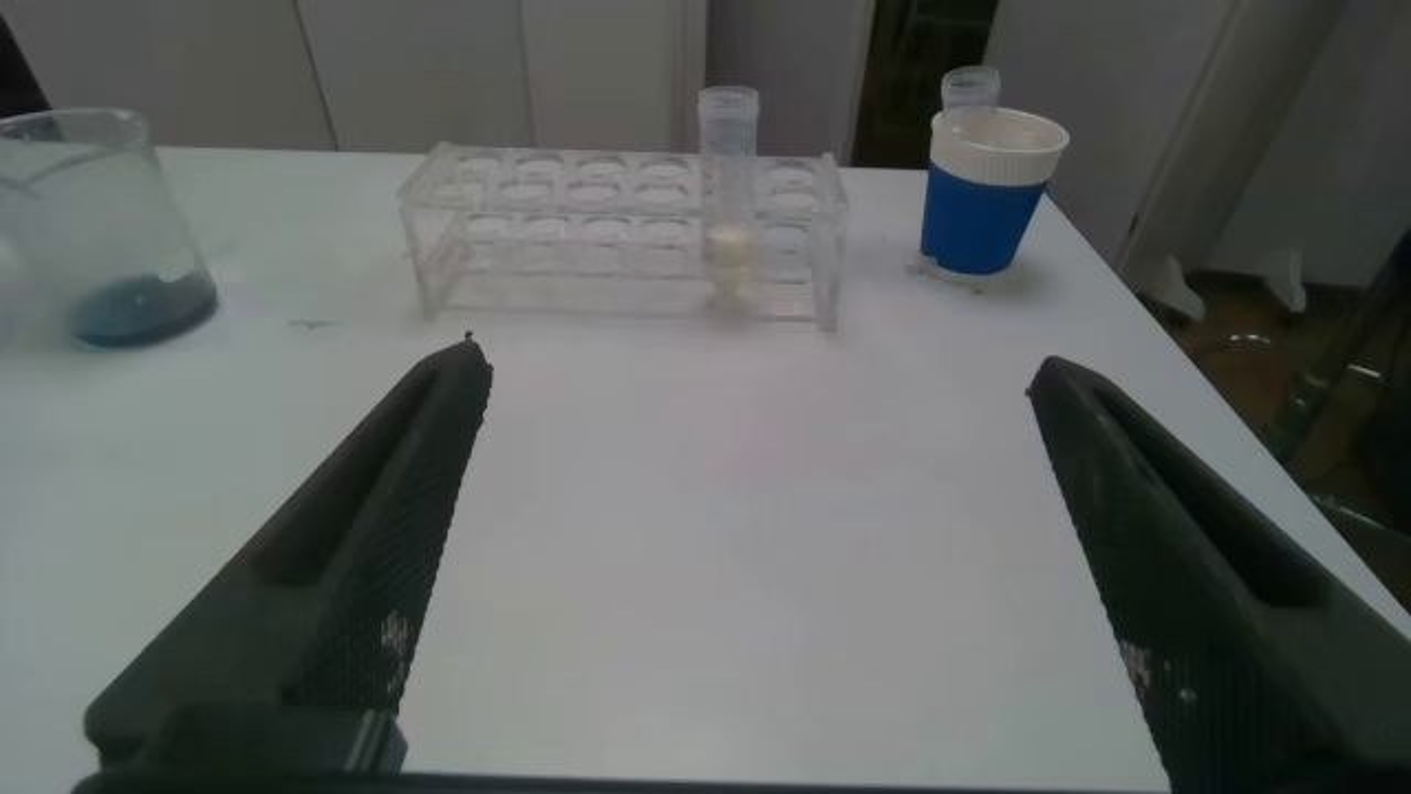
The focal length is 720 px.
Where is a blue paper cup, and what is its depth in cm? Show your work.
Location: (997, 144)
Edges: (986, 278), (1003, 109)
Span in pixels = sqrt((1003 - 986)^2 + (278 - 109)^2) = 170 px
True span ≈ 10.0 cm
Distance = focal length * true span / span in pixels = 720 * 10.0 / 170 = 42.4 cm
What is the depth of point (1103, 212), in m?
1.52
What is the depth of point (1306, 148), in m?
1.61
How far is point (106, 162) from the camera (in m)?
0.33
